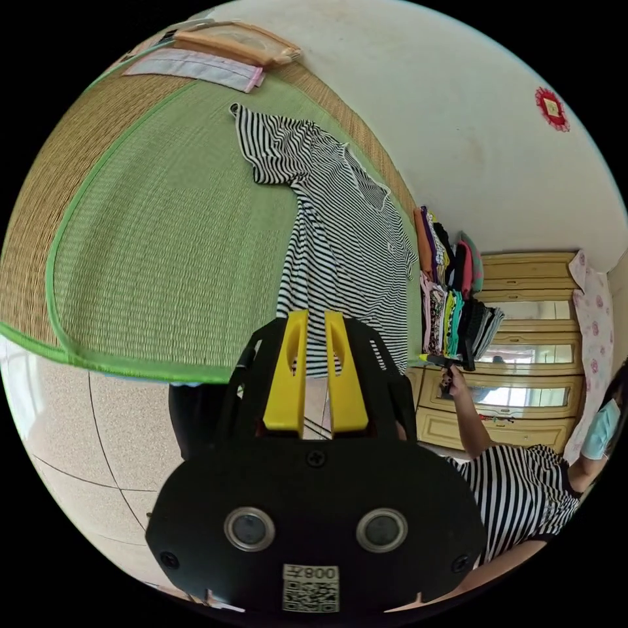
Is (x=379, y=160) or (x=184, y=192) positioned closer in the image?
(x=184, y=192)

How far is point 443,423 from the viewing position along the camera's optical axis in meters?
1.485

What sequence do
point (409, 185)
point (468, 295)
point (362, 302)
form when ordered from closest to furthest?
point (362, 302), point (409, 185), point (468, 295)

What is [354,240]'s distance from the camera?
505 mm

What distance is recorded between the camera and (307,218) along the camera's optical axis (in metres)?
0.368

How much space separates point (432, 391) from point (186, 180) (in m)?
2.338

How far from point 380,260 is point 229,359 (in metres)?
0.588

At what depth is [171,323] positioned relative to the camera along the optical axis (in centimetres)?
20.1

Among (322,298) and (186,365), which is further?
(322,298)

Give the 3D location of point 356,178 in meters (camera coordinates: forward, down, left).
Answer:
(0.540, -0.499, -0.149)

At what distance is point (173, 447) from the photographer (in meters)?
0.646

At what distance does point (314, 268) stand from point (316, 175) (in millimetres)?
261

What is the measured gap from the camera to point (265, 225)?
0.305m

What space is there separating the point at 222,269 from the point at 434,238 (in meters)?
1.275

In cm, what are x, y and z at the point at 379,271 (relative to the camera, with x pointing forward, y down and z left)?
(61.4, -16.3, -22.4)

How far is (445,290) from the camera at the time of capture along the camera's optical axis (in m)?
1.060

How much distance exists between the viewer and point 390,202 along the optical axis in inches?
29.85

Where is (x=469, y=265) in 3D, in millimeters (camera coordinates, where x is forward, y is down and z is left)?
(1221, -453, -1334)

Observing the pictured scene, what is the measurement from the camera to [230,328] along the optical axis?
0.849 feet

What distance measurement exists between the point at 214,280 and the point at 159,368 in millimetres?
146

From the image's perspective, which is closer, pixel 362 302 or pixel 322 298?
pixel 322 298

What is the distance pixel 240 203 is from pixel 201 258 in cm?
12.7

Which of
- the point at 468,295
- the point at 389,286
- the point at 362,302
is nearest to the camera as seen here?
the point at 362,302
